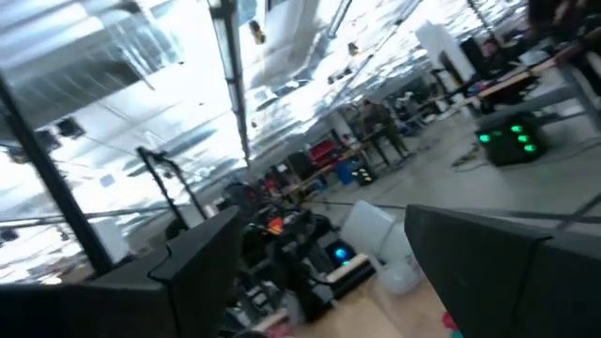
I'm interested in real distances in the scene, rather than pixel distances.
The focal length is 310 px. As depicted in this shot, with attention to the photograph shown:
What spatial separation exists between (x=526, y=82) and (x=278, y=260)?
3474 millimetres

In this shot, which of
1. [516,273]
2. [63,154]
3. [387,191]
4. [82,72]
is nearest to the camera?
[516,273]

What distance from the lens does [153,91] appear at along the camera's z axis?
121.15 inches

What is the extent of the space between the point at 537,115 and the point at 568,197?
1.321 m

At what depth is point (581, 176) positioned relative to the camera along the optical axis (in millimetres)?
2234

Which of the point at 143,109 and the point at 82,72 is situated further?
the point at 143,109

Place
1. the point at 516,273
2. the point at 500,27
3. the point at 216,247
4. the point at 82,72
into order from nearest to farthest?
the point at 516,273, the point at 216,247, the point at 82,72, the point at 500,27

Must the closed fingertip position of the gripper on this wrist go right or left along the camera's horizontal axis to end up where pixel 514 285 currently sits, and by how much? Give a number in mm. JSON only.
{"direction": "right", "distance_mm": 33}

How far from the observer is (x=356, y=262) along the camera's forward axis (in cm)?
90.7

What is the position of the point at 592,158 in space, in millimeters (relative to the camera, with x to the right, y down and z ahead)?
(2302, -84, 2378)

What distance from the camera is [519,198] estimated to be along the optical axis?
2446mm

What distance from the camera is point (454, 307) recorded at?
82mm

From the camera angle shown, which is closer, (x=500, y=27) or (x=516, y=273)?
(x=516, y=273)

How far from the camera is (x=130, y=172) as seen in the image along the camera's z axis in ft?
13.510

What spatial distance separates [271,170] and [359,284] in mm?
4192

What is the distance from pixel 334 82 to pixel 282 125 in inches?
43.65

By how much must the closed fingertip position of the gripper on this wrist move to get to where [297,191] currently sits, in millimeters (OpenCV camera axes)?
(-45, 337, 4834)

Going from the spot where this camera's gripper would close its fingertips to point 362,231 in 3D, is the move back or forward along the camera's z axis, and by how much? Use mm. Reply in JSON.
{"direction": "forward", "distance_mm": 552}

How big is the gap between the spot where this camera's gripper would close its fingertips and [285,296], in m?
0.729

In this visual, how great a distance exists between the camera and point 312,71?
492.2 cm

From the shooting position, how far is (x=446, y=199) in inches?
128.36

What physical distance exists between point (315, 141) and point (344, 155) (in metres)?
0.523

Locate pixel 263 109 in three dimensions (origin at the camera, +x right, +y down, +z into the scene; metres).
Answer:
(-0.572, -0.949, 4.867)

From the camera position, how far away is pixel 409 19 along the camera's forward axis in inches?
180.90

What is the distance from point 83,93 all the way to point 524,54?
3.993m

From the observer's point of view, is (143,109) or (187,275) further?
(143,109)

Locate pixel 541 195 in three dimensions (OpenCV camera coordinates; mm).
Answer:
(1848, 205, 2306)
